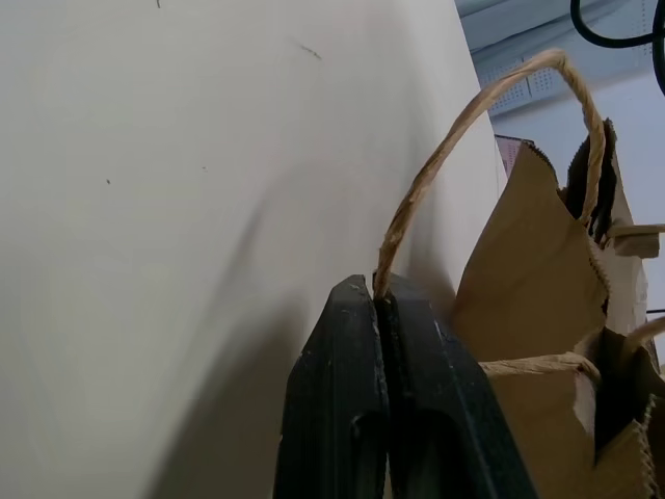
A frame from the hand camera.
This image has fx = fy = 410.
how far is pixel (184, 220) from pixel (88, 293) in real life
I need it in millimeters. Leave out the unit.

26

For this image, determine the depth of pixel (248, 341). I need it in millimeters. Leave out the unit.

99

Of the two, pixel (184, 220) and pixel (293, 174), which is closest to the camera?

pixel (184, 220)

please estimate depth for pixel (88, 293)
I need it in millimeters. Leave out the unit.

73

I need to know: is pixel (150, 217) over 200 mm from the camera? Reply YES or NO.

NO

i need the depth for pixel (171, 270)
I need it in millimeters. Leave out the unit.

87

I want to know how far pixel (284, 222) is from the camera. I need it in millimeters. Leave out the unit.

120

